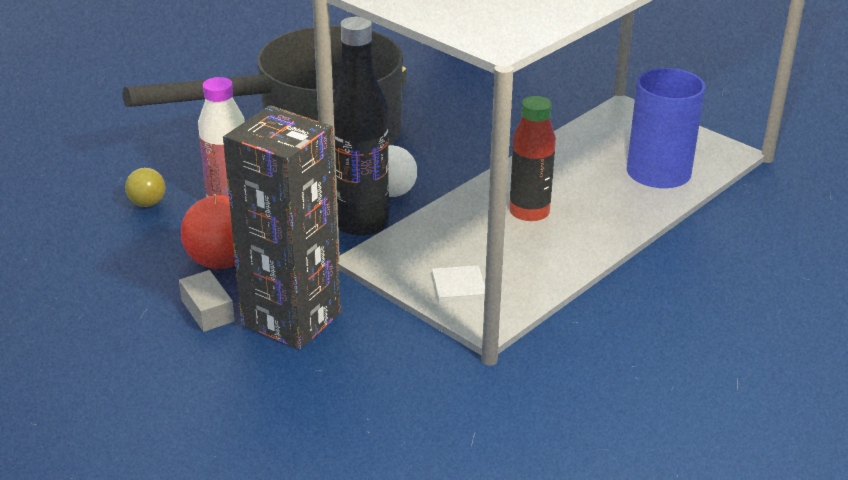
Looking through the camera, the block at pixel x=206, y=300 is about 3.8 ft away.
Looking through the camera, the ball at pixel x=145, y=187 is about 4.3 ft away.
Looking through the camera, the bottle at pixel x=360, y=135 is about 4.0 ft away.
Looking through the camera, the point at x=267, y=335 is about 3.8 ft away.
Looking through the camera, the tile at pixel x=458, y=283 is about 4.0 ft away.
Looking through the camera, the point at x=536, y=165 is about 4.2 ft away.
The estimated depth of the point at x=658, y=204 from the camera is 4.4 ft.
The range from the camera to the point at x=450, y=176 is 4.6 ft.
